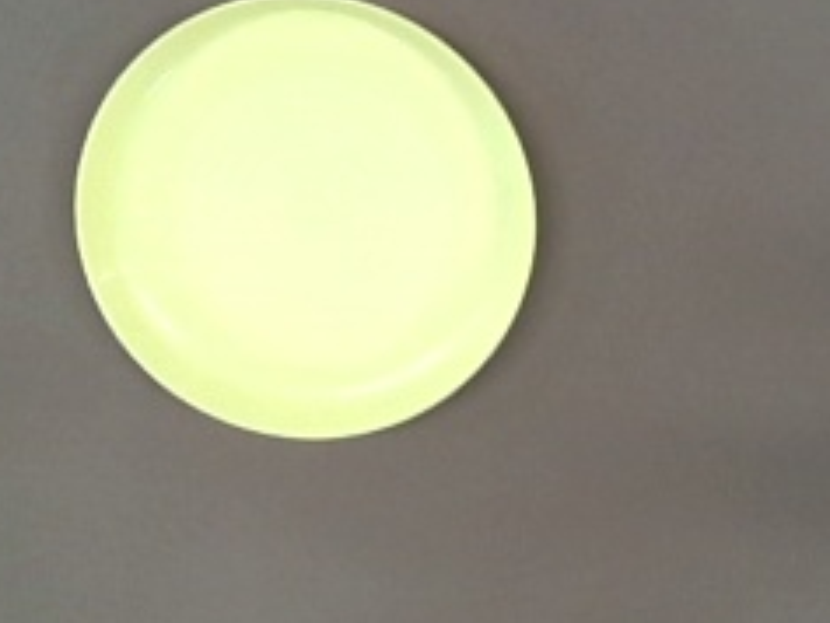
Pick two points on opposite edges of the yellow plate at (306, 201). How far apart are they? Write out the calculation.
Real span ≈ 18.7 cm
Edges: (75, 215), (534, 215)
Span in pixels = 534 - 75 = 459 px
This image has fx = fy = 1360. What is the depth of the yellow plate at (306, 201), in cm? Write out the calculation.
Depth = focal length * real span / span in pixels = 1360 * 18.7 / 459 = 55.4 cm
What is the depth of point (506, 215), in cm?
55.3
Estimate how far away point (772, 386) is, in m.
0.58
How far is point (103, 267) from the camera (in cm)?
56.1
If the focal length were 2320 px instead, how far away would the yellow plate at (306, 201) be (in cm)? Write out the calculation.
Depth = focal length * real span / span in pixels = 2320 * 18.7 / 459 = 94.5 cm
